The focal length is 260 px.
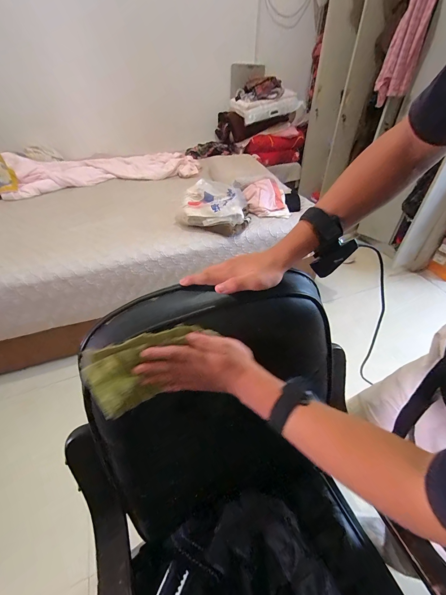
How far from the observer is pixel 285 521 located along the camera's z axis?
1.725ft

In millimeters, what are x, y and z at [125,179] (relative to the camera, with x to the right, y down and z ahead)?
(-699, -847, 1877)

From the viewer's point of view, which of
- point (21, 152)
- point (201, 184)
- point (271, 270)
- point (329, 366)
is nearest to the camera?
point (271, 270)

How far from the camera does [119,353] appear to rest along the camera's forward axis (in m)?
0.333

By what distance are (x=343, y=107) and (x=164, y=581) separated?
262.8 cm

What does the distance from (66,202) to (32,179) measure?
22.2cm

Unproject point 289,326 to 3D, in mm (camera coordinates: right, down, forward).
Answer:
(112, 49, 439)

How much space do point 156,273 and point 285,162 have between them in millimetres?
1936

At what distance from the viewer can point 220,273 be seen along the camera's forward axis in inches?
15.15

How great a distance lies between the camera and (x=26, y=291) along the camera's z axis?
1055 mm

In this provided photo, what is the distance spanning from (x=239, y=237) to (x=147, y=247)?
1.468ft

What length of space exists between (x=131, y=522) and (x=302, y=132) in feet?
9.299

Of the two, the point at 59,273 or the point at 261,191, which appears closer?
the point at 59,273

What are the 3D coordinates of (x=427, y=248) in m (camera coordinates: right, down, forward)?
(1.411, -0.340, 1.808)

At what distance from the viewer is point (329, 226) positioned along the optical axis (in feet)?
1.197

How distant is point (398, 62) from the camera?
5.005 feet

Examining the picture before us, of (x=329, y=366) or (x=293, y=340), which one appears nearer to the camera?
(x=293, y=340)

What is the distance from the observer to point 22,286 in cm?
105.1

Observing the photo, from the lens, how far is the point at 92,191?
178.5 centimetres

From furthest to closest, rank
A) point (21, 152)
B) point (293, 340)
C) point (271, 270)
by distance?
point (21, 152), point (293, 340), point (271, 270)

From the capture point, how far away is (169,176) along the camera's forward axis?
77.00 inches

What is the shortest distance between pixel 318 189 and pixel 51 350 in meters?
2.528

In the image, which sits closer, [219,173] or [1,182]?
[1,182]
